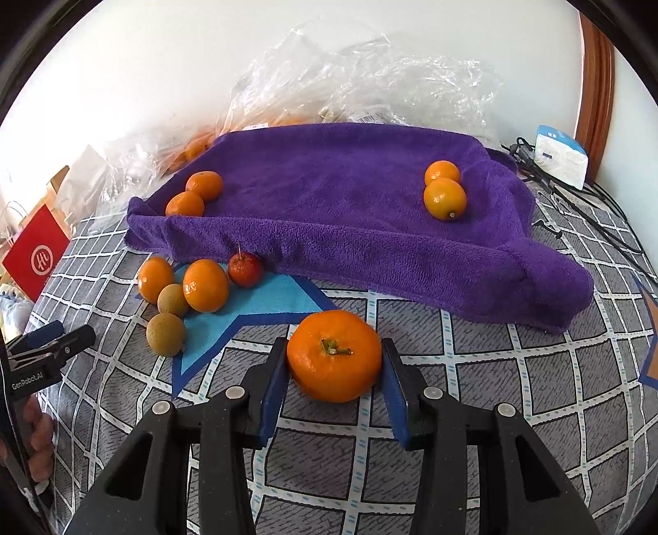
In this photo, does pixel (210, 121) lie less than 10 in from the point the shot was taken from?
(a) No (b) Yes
a
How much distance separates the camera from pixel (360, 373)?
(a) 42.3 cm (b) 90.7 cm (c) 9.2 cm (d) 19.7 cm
c
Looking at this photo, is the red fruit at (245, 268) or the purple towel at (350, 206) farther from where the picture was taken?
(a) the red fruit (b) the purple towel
b
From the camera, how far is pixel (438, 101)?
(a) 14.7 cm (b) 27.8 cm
b
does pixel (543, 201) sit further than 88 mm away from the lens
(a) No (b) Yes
b
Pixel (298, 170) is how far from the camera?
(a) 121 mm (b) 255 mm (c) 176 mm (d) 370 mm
b
